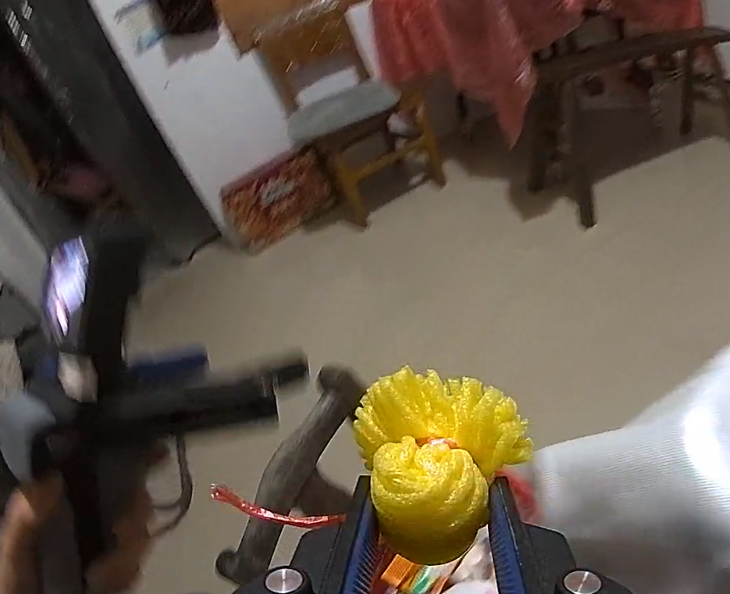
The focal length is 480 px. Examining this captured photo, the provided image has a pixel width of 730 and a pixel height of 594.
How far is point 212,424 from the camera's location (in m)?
0.210

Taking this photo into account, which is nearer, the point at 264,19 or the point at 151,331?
the point at 264,19

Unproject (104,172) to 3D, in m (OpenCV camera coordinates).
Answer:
(-1.210, -0.606, 1.937)

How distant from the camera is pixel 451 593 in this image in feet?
1.231

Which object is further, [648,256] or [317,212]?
[317,212]

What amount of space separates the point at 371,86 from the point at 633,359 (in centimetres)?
133.0

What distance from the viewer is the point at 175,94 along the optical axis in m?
1.728

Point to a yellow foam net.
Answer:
(433, 464)

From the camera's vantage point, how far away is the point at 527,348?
109.0 cm

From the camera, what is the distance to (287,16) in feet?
5.623

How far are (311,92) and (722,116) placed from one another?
179.7 cm

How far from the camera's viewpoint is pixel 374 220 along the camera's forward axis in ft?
6.025

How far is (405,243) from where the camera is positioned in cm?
162.8

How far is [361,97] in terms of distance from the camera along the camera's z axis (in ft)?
5.346

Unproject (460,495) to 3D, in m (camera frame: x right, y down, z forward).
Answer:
(0.022, 0.047, 0.105)

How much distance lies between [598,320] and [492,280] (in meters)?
0.342

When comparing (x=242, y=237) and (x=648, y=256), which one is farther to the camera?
(x=242, y=237)

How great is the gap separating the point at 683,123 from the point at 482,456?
6.756 feet
